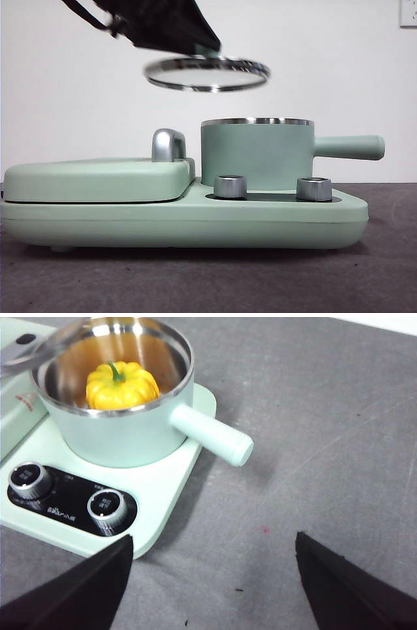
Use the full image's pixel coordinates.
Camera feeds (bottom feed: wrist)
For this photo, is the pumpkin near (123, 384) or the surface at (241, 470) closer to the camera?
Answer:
the pumpkin near (123, 384)
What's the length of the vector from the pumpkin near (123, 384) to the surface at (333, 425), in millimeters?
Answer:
316mm
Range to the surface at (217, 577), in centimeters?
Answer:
31.9cm
